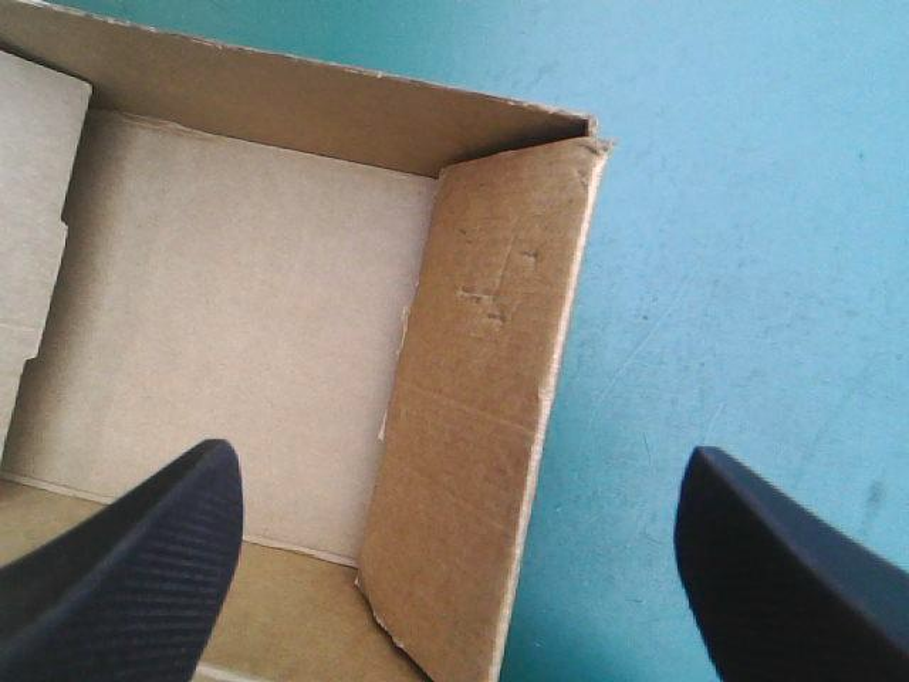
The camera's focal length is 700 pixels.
How far in front of the tool tip does the brown cardboard box at <263, 202> sit along the gripper's axis, ignoring sideways offset (centimeters)?
Answer:
21.7
You're trying to reach the brown cardboard box at <263, 202>. Move left or right?
Answer:
left
